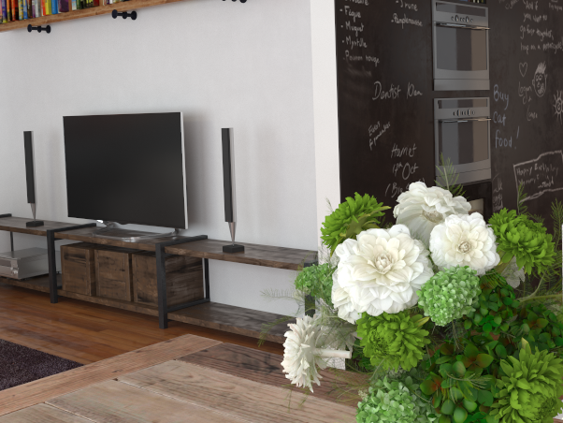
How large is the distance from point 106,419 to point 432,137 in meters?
3.08

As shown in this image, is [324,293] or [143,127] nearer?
[324,293]

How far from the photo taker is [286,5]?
450 centimetres

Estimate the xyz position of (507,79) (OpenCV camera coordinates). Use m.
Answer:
(1.33, -0.78, 4.84)

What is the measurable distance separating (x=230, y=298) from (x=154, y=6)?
1.85 meters

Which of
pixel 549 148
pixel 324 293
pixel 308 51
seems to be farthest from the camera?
pixel 549 148

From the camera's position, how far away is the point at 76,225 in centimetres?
600

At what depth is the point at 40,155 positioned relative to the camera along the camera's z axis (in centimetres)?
630

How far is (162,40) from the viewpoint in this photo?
5.22 metres

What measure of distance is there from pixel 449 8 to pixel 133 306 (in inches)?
102

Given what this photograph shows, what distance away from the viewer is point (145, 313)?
17.4ft

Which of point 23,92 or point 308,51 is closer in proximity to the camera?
point 308,51

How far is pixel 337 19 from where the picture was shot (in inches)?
143

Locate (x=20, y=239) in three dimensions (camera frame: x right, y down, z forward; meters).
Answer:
(-2.08, 0.22, 6.62)

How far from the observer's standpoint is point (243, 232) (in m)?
4.93

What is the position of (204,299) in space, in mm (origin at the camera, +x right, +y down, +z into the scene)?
(-478, 539, 5169)

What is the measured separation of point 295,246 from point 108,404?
3138 mm

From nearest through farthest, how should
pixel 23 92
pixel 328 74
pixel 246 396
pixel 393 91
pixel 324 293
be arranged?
pixel 324 293 → pixel 246 396 → pixel 328 74 → pixel 393 91 → pixel 23 92

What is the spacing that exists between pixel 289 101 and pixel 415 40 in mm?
818

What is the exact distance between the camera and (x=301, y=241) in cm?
463

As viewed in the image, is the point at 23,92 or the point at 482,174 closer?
the point at 482,174

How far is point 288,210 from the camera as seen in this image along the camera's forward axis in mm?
4668

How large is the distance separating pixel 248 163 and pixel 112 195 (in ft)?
3.60
